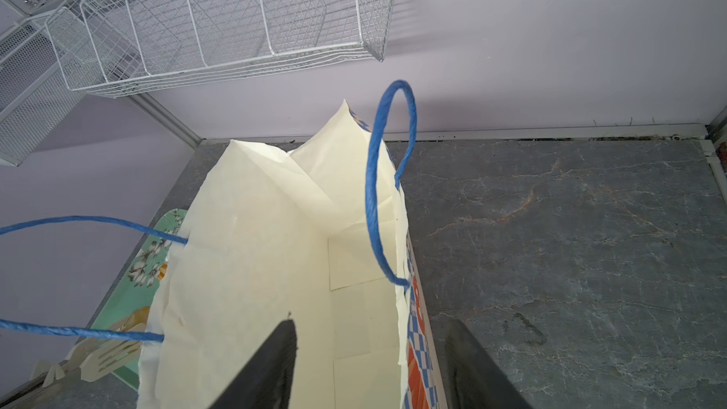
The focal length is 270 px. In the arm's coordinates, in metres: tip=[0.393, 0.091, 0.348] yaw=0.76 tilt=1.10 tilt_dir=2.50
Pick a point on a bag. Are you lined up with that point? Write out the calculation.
Bag: at (275, 259)
Spot straight below the gripper: (415, 357)
Error right in the picture ≈ -0.183 m
Error up in the picture ≈ 0.109 m
Picture right, in the arm's axes = (cos(yaw), sin(yaw)) = (cos(0.76), sin(0.76)) = (0.725, 0.689)
Picture up, in the arm's axes = (-sin(yaw), cos(yaw)) = (-0.689, 0.725)
Move = error right * picture right + error up * picture up = -0.183 * (0.725, 0.689) + 0.109 * (-0.689, 0.725) = (-0.208, -0.047) m
New position = tip + move = (0.393, 0.091) + (-0.208, -0.047) = (0.185, 0.044) m
Length of the move = sqrt((-0.208)^2 + (-0.047)^2) = 0.213 m
Lined up (within 0.02 m)? 0.213 >= 0.02, so no
